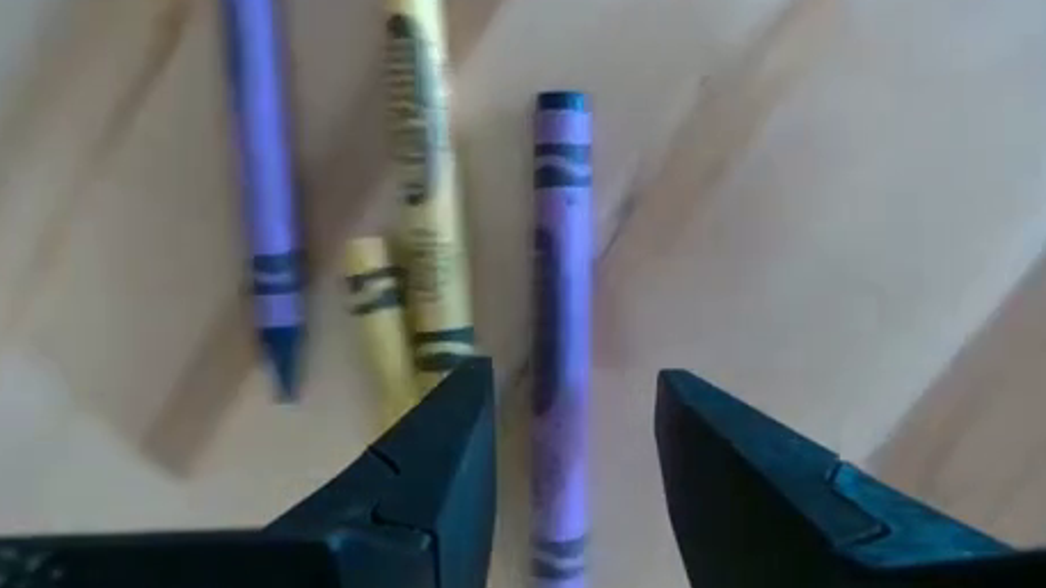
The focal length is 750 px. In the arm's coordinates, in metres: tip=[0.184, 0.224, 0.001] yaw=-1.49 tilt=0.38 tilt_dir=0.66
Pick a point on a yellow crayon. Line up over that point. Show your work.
Yellow crayon: pixel (415, 129)
Going straight down, the gripper lands at: (603, 385)
Offset right in the image ≈ -0.030 m
Offset up in the image ≈ 0.040 m
Image right, in the arm's axes = (cos(yaw), sin(yaw)) = (cos(-1.49), sin(-1.49)) = (0.081, -0.997)
Image up, in the arm's axes = (-sin(yaw), cos(yaw)) = (0.997, 0.081)
Move = offset right · image right + offset up · image up = -0.030 · (0.081, -0.997) + 0.040 · (0.997, 0.081) = (0.037, 0.033) m
Target = tip + move = (0.184, 0.224) + (0.037, 0.033) = (0.221, 0.257) m
Length of the move = √(0.037² + 0.033²) = 0.050 m
Lined up to begin with (within 0.02 m)? 0.050 ≥ 0.02, so no
